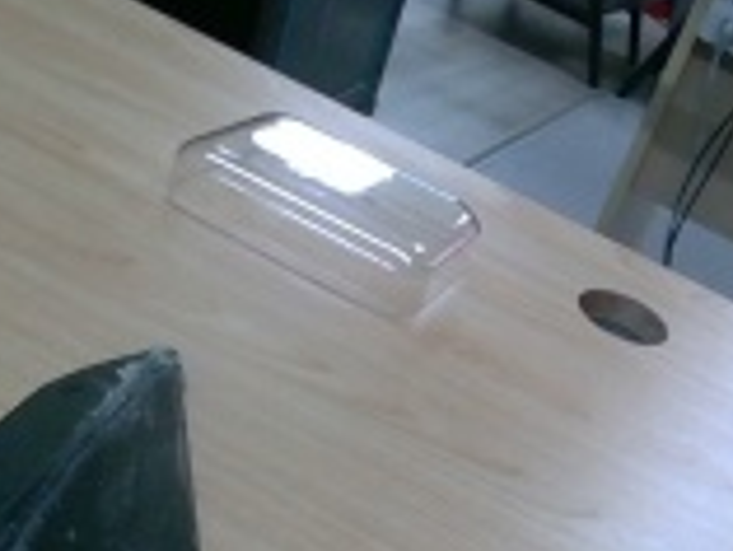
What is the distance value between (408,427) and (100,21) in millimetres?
392

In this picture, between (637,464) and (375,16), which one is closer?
(637,464)

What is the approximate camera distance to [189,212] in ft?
1.549

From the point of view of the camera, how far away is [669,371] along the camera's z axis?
17.98 inches

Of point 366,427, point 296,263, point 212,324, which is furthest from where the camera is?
point 296,263

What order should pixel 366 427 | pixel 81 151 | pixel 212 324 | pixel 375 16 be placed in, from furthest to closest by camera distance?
pixel 375 16 > pixel 81 151 > pixel 212 324 > pixel 366 427

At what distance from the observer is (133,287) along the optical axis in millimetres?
409

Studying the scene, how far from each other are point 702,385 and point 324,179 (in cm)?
20.0

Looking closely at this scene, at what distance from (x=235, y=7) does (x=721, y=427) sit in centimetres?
115.0

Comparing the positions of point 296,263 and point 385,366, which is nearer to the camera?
point 385,366

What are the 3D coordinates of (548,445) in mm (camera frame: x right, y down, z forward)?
(70, 65, 382)

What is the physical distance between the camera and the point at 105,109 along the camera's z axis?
547 millimetres

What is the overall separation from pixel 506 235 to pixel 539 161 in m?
1.760

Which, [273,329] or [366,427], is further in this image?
[273,329]

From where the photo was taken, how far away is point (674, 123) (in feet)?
4.969

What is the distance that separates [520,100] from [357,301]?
223.0cm

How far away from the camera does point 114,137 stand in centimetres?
52.0

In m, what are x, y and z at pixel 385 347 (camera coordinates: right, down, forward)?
(0.009, 0.029, 0.413)

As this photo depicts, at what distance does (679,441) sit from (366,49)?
1.339 metres

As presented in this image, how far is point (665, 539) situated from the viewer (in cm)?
34.9

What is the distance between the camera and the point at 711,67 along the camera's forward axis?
145.8 cm

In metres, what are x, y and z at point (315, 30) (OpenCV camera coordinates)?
(-0.065, -0.349, 1.530)

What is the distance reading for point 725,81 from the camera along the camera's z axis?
1455mm
